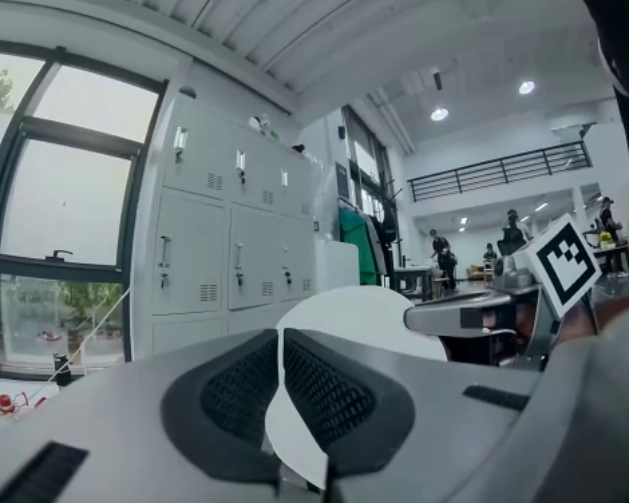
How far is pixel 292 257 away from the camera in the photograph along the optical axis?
1.111 m

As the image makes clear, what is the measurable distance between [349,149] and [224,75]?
310.1 centimetres

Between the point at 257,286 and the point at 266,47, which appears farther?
the point at 266,47

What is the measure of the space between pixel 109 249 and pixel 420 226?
7.849 meters

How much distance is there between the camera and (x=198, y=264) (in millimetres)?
684

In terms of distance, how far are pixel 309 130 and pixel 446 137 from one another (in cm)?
662.1

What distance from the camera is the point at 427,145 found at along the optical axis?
6.497 m

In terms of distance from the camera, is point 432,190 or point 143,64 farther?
point 432,190

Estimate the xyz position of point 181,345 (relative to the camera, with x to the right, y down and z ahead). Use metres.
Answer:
(-0.465, 0.357, 0.609)

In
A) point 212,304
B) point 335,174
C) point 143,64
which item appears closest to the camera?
point 212,304

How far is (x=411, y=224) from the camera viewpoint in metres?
6.658

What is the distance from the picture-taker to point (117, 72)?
747 mm

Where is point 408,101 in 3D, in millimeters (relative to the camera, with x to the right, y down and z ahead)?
(2973, -4331, 4913)

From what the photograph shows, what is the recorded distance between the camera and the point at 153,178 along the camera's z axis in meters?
0.575

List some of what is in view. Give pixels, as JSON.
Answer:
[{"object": "cushion", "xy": [376, 321]}]

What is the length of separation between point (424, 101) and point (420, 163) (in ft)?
7.485

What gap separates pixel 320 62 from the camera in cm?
151.0

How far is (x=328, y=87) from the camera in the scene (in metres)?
1.678
